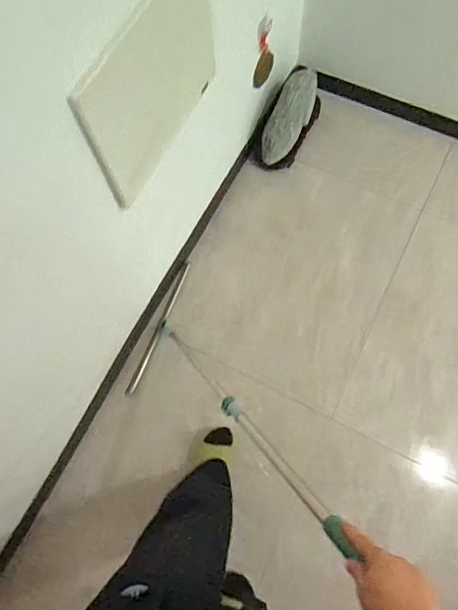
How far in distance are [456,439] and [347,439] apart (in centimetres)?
31.4

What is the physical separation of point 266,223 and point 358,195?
0.324m

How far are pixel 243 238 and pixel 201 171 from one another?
0.880 ft

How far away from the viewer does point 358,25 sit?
5.151 feet

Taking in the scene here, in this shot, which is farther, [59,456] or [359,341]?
[359,341]

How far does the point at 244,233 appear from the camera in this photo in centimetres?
154.4

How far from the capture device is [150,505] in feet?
4.346

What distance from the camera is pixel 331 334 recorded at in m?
1.409

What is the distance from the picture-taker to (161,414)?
1.386 meters

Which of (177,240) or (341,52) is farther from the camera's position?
(341,52)

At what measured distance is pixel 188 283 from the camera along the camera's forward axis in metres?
1.492

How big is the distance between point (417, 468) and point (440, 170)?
39.68 inches

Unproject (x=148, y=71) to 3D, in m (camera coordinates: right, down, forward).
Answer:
(-0.153, -0.443, 0.860)

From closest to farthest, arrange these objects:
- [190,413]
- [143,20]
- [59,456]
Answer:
[143,20] → [59,456] → [190,413]

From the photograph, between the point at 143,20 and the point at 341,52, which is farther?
the point at 341,52

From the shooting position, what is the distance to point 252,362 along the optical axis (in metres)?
1.412

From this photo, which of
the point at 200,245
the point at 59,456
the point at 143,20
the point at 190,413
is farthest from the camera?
the point at 200,245

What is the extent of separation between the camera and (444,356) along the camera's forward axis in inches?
54.19

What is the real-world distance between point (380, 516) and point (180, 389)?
66.6 cm

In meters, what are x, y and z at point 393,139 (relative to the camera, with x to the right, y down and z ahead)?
(0.587, -0.593, 1.617)

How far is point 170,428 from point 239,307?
1.415 feet

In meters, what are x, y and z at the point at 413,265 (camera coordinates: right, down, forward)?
(0.593, -0.126, 1.458)

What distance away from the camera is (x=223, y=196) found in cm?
159.3
